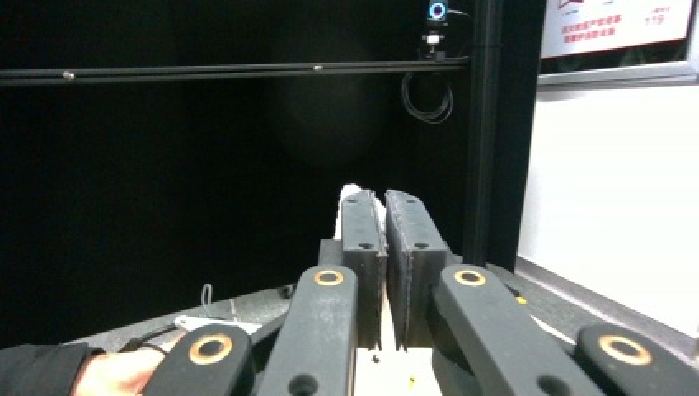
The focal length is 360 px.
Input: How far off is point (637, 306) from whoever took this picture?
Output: 4.3 ft
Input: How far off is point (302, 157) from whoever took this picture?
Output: 4.5 ft
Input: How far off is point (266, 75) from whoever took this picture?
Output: 3.9 ft
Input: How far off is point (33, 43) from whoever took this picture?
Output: 3.2 ft
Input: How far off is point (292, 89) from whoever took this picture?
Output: 4.2 ft
